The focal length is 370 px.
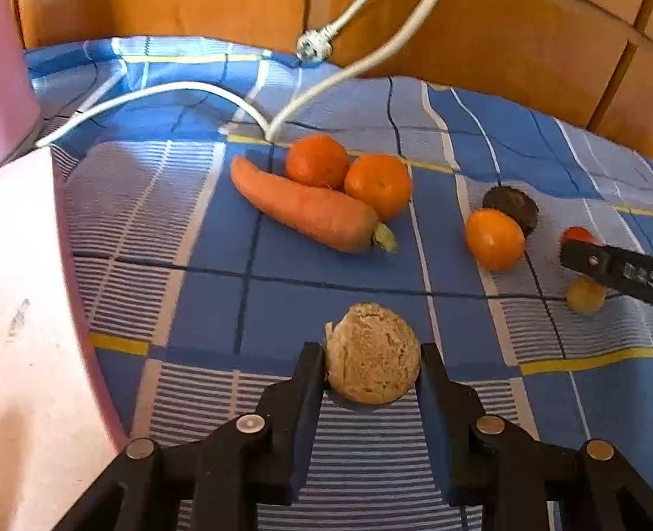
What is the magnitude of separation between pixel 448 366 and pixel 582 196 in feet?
0.739

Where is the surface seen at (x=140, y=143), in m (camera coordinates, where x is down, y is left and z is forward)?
(-0.088, 0.139, 0.238)

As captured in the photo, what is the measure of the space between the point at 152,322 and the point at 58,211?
0.086 metres

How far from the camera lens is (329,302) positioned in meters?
0.181

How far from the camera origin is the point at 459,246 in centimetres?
21.7

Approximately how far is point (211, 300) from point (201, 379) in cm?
4.0

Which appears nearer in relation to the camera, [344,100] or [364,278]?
[364,278]

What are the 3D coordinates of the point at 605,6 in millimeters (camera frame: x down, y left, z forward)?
(-300, -310, 252)

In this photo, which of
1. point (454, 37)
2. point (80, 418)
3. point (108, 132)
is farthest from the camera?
point (454, 37)

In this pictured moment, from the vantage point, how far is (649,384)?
6.14 inches

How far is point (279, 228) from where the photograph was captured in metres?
0.208

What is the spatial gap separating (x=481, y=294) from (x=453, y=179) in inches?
3.86

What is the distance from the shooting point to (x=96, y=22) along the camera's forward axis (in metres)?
0.286

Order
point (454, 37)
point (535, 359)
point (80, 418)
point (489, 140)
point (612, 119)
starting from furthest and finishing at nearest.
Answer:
point (612, 119)
point (454, 37)
point (489, 140)
point (535, 359)
point (80, 418)

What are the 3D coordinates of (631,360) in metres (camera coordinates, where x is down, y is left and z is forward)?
(0.062, -0.188, 0.168)

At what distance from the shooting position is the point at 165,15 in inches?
11.63

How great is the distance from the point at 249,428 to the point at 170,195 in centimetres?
17.5

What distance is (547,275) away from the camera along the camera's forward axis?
0.686 ft

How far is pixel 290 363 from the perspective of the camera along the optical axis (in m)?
0.158

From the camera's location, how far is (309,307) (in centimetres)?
17.7

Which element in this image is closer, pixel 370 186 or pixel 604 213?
pixel 370 186

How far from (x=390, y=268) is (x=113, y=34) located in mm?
389

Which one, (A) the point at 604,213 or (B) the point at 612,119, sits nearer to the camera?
(A) the point at 604,213
